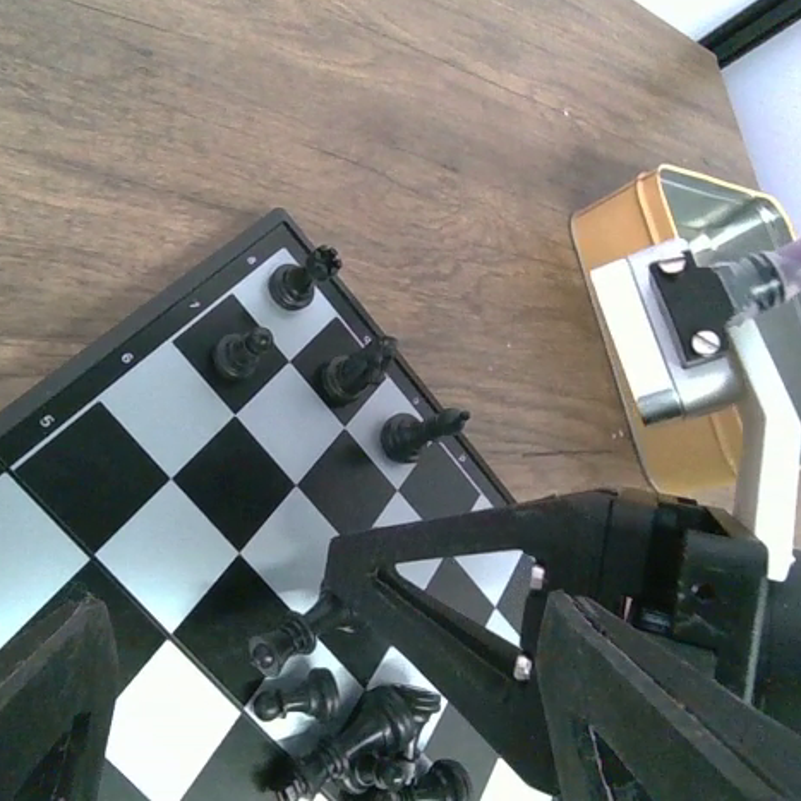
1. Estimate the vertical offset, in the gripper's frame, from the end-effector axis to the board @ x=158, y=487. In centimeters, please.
It's 3.8 cm down in the gripper's frame.
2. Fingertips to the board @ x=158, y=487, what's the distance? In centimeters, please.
My estimate: 11.8 cm.
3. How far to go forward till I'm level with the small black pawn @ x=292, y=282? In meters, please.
The small black pawn @ x=292, y=282: 0.164 m.
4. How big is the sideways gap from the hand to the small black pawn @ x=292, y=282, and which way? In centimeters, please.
Should be 1.2 cm left.
